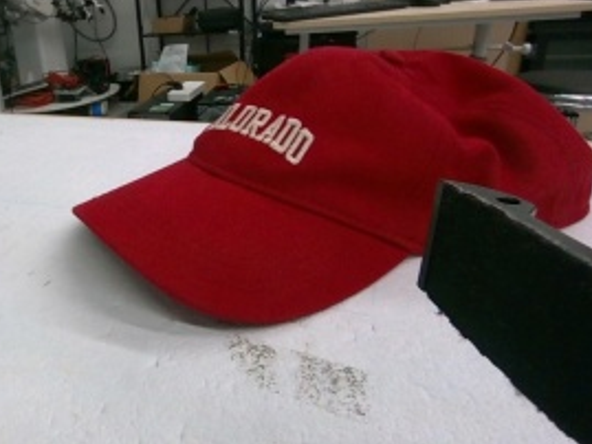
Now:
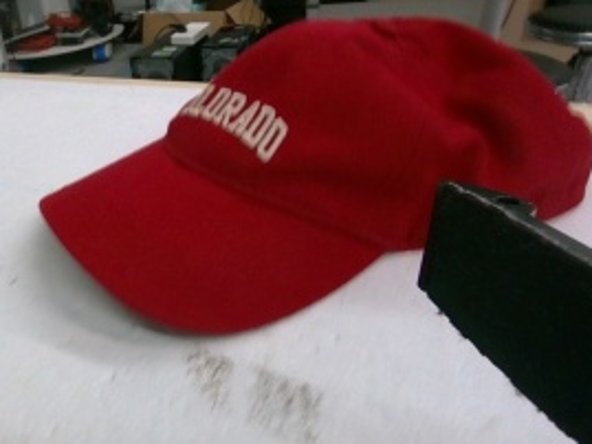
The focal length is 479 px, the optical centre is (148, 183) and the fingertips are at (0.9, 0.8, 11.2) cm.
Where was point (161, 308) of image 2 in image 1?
[203, 299]
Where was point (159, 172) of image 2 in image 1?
[191, 179]
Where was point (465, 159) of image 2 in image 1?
[480, 168]
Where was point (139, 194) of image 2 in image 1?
[174, 197]
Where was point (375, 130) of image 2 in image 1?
[395, 138]
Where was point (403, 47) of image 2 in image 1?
[410, 74]
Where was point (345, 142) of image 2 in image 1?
[368, 149]
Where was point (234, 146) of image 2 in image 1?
[263, 153]
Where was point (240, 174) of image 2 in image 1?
[270, 179]
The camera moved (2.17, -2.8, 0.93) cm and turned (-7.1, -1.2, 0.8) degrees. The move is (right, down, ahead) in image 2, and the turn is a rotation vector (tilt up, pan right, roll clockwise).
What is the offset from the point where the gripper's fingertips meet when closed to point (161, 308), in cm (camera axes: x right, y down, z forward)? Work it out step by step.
Same point in image 1: (203, 299)
Lens distortion: small
Without the rotation = (203, 299) rotated by (7.1, 1.2, -0.8) degrees = (213, 237)
Parallax in y = 237 - 308 = -71 px
Pixels from centre = 237 - 183 = 54 px
Depth = (focal length * move down - pixels from centre * move ahead) / parallax = (479 * (-2.8) - 54 * 0.93) / (-71) = (-1341.2 - 50.22) / (-71) = -1391.42 / (-71) = 19.6 cm
Right of the camera = (x - centre x) * depth / focal length = (161 - 148) * 19.6 / 479 = 0.5 cm
Down from the camera = (y - centre y) * depth / focal length = (308 - 183) * 19.6 / 479 = 5.1 cm
From the fingertips = (right, down, depth) - fingertips = (0.5, 5.1, 19.6) - (0.9, 0.8, 11.2) = (-0.4, 4.3, 8.4) cm
Is that point where the fingertips would close? no
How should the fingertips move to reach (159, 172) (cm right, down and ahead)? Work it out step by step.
Same point in image 1: (191, 179)
Lens distortion: small
Without the rotation = (191, 179) rotated by (7.1, 1.2, -0.8) degrees = (201, 119)
Parallax in y = 119 - 172 = -53 px
Pixels from centre = 119 - 183 = -64 px
Depth = (focal length * move down - pixels from centre * move ahead) / parallax = (479 * (-2.8) - (-64) * 0.93) / (-53) = (-1341.2 - (-59.52)) / (-53) = -1281.68 / (-53) = 24.2 cm
Right of the camera = (x - centre x) * depth / focal length = (159 - 148) * 24.2 / 479 = 0.6 cm
Down from the camera = (y - centre y) * depth / focal length = (172 - 183) * 24.2 / 479 = -0.6 cm
From the fingertips = (right, down, depth) - fingertips = (0.6, -0.6, 24.2) - (0.9, 0.8, 11.2) = (-0.3, -1.4, 13.0) cm
Is that point where the fingertips would close? no
